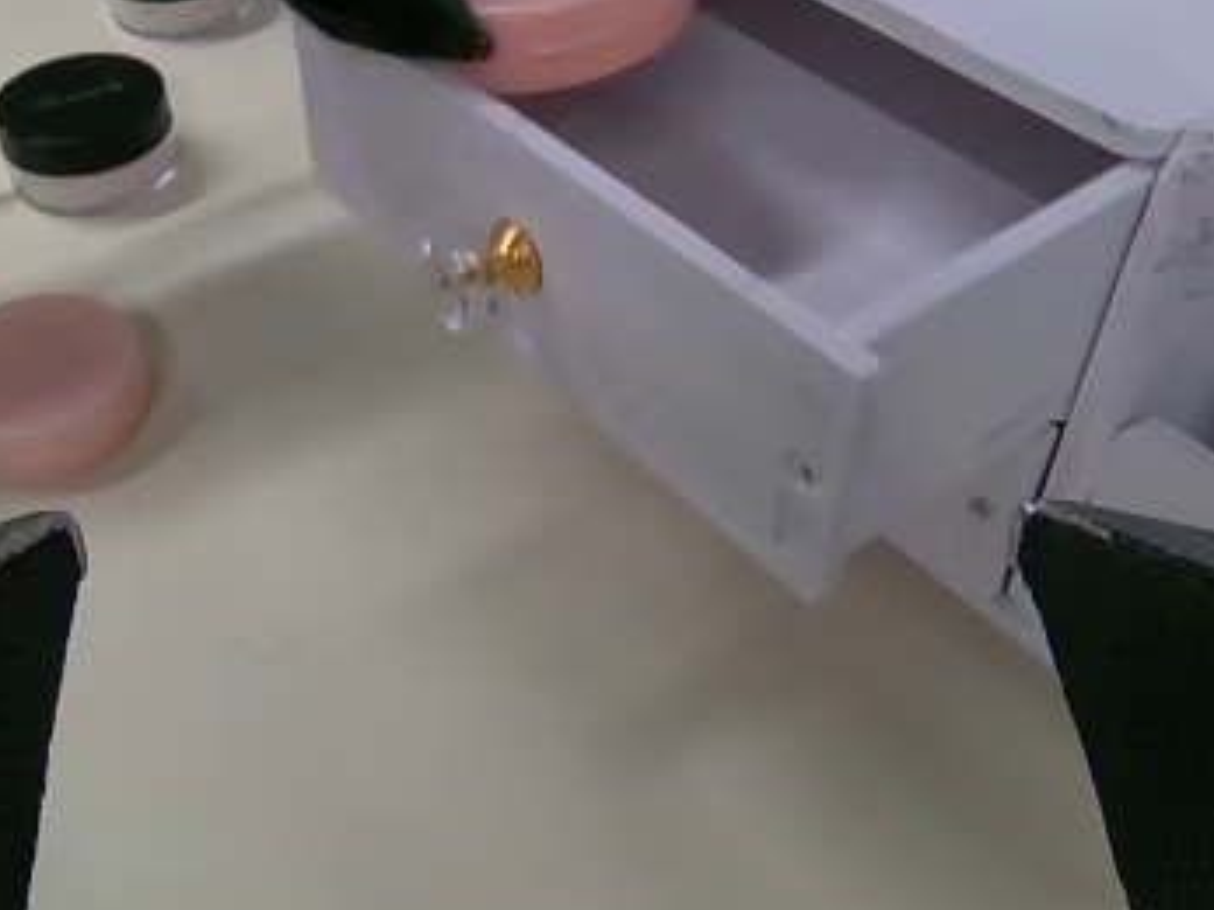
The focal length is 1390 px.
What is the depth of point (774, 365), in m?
0.194
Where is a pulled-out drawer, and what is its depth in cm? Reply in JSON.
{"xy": [715, 320], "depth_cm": 20.2}
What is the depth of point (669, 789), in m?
0.272
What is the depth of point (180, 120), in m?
0.457
